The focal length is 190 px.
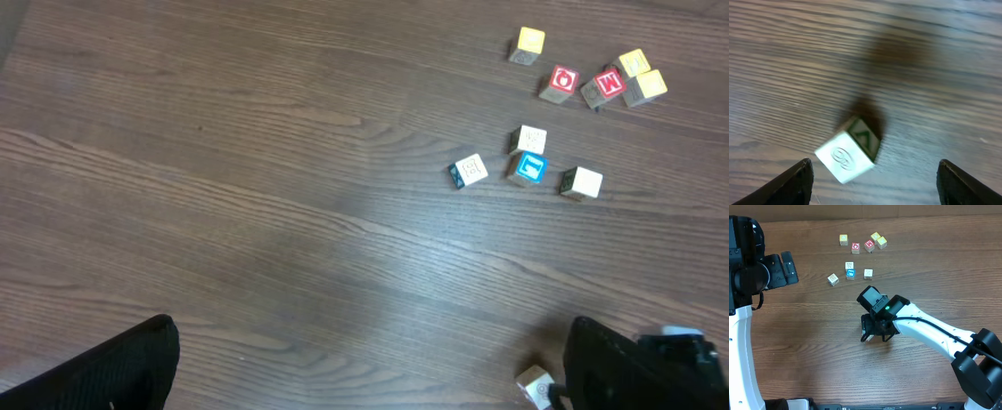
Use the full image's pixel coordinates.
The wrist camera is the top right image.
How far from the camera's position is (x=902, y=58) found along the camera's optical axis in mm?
121

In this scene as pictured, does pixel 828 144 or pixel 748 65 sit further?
pixel 748 65

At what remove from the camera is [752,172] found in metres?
0.193

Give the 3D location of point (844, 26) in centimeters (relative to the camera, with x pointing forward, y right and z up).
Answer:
(12.5, -1.4, 5.1)

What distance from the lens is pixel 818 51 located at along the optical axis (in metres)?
0.136

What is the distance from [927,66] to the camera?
11.9 cm

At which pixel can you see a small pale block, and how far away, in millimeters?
(848, 149), 116 millimeters

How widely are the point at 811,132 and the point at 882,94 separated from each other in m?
0.071

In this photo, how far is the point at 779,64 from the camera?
14.7 centimetres

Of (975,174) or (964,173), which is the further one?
(975,174)

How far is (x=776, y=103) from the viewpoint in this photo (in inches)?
6.27

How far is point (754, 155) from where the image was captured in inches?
7.27

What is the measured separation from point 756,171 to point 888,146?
14.1cm

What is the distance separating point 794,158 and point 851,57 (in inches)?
4.25

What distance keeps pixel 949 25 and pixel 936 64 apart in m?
0.024

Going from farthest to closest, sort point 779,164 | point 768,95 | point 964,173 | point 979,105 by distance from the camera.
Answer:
point 779,164 > point 768,95 > point 979,105 > point 964,173

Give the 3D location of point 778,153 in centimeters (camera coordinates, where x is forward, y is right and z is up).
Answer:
(17.6, -8.1, -4.8)

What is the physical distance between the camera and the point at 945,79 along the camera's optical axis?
0.387ft
